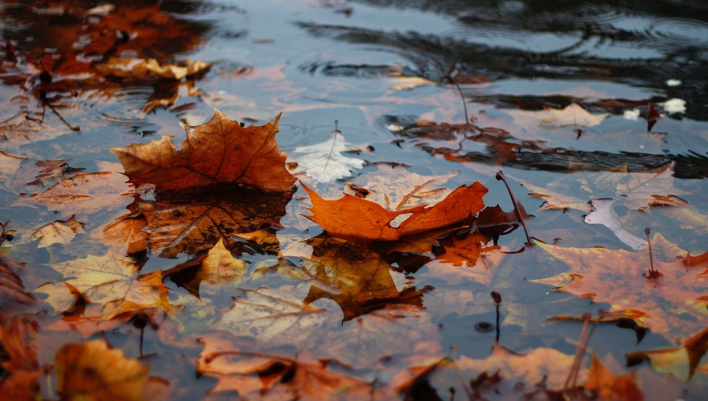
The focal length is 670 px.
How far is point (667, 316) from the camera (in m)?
0.416
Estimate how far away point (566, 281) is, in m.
0.440
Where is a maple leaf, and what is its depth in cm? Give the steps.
Position in the image: (384, 216)
Endpoints: (307, 217), (483, 206)
Span in the image = sqrt((483 - 307)**2 + (217 - 206)**2) = 176 px
Real span ~ 12.0 cm
Depth = focal length * real span / span in the image = 670 * 12.0 / 176 = 45.7 cm
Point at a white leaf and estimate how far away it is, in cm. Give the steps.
Position in the image: (326, 159)
Endpoints: (295, 161), (363, 160)
Span in the image = sqrt((363 - 295)**2 + (161 - 160)**2) = 68 px
Real span ~ 5.7 cm
Depth = focal length * real span / span in the image = 670 * 5.7 / 68 = 56.2 cm
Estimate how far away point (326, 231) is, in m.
0.479
